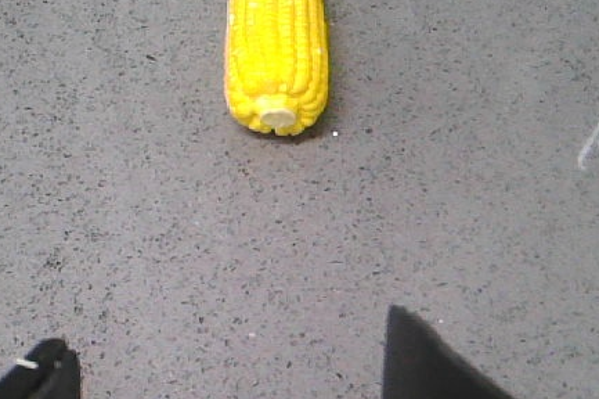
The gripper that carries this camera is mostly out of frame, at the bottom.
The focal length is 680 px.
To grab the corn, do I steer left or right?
Hmm, right.
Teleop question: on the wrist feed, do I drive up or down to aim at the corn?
In the picture, up.
